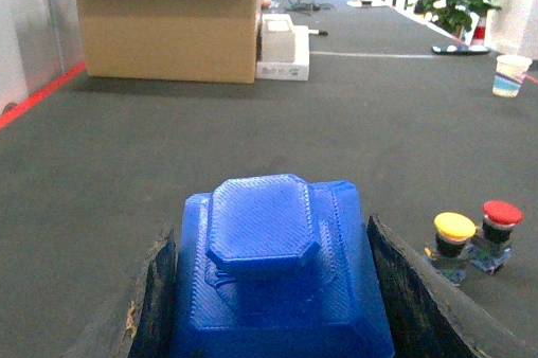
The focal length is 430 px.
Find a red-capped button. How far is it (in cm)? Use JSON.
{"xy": [498, 234], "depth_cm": 47.3}
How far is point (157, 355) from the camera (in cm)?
7.3
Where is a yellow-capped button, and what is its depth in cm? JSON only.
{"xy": [453, 243], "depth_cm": 44.6}
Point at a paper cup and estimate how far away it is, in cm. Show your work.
Position in the image: (510, 76)
Endpoints: (507, 97), (515, 55)
Size in the image = sqrt((515 - 507)**2 + (97 - 55)**2) = 43 px
Actual size ~ 10.1 cm
Distance = focal length * actual size / size in the image = 430 * 10.1 / 43 = 101.0 cm
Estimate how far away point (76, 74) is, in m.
1.195
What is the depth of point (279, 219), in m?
0.080
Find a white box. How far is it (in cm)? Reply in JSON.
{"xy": [284, 53], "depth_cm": 113.5}
